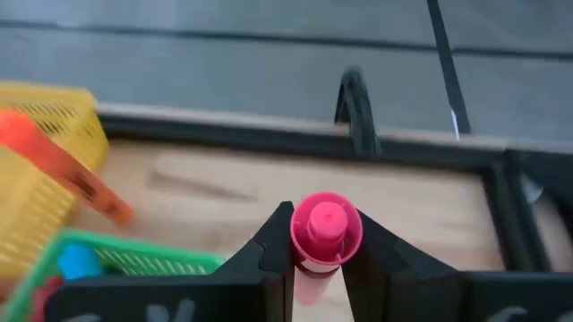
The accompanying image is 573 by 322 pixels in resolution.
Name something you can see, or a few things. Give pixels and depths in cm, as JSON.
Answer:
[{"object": "pink marker", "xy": [326, 230], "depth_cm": 7.1}]

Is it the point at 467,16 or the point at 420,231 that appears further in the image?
the point at 467,16

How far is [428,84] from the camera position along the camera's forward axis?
5.022 feet

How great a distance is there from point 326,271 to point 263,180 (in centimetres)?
17.8

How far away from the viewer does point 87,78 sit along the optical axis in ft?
5.262

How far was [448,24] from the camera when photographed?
1.825 meters

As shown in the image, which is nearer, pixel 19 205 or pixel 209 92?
pixel 19 205

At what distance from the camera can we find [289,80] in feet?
5.125

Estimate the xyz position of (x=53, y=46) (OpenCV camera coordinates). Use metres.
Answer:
(-1.439, -0.710, 1.763)

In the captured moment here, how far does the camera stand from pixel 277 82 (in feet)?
5.116

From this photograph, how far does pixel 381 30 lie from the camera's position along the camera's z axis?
5.915ft

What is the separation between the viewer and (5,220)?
18.1 centimetres

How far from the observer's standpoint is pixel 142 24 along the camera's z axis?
6.158ft

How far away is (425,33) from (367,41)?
37.8 cm

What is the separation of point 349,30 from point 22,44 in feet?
6.651

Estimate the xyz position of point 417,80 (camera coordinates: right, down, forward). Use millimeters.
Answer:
(698, -437, 1549)

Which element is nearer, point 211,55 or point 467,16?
point 211,55

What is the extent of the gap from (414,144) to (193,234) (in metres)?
0.204
